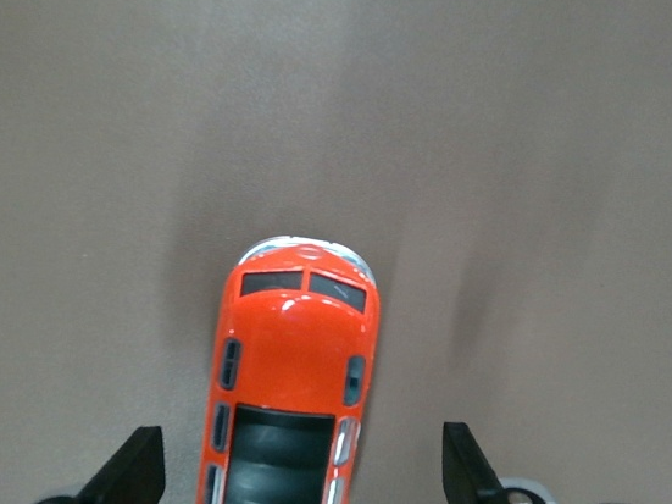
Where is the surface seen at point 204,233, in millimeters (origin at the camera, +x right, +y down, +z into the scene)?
(-49, -7, 175)

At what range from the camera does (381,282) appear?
181 mm

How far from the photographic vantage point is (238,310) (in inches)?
5.63

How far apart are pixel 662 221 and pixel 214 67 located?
0.598 feet

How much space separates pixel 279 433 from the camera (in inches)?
5.51

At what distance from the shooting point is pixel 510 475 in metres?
0.19

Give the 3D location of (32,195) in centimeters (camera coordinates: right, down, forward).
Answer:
(-11.0, -2.0, 17.0)

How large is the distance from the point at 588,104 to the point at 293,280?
0.13 m

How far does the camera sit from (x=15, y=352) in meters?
0.17

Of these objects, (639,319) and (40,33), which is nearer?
(40,33)

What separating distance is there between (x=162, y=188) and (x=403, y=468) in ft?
0.47

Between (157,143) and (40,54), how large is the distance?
5.0cm

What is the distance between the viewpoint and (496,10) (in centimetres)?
17.4

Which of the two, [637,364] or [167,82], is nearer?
[167,82]

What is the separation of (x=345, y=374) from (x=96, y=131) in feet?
0.40

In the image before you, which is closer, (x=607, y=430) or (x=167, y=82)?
(x=167, y=82)

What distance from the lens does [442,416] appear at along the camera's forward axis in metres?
0.19

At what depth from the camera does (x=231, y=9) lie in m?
0.17

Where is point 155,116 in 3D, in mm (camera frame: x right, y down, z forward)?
(-65, -49, 170)

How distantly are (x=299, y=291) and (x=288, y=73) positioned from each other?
83 millimetres

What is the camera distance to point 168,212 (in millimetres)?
174
